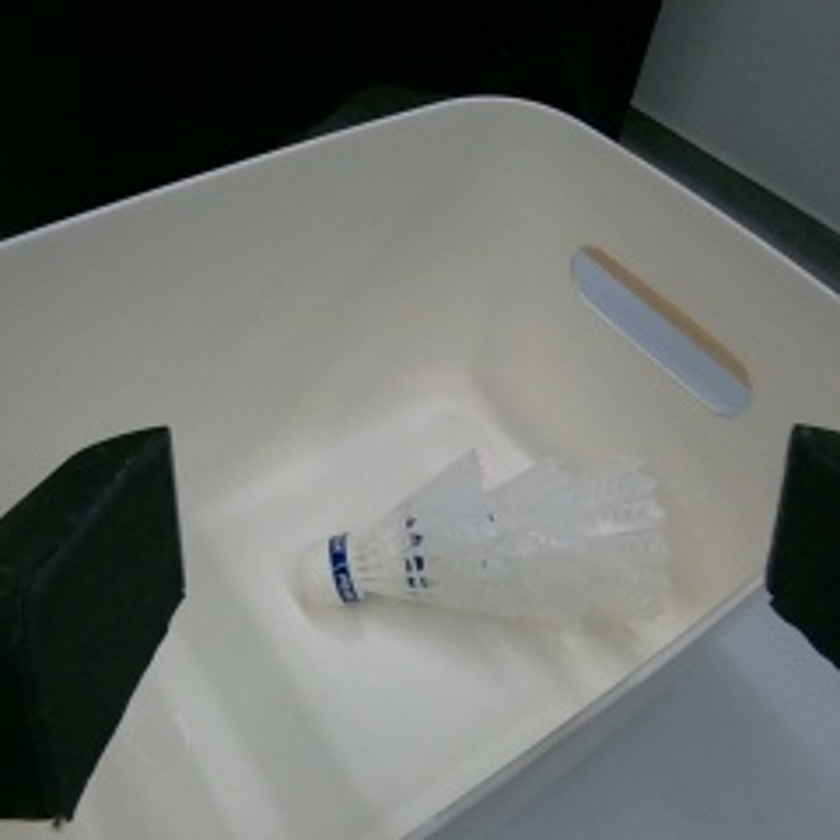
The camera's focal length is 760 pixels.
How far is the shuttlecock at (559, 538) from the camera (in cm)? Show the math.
Real span ≈ 10.5 cm
Endpoints: (370, 530), (667, 543)
Span in the image = √((667 - 370)² + (543 - 530)²) = 297 px
Depth = focal length · real span / span in the image = 760 · 10.5 / 297 = 26.9 cm
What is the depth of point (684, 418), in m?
0.267
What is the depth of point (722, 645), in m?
0.296
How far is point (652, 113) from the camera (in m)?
1.522
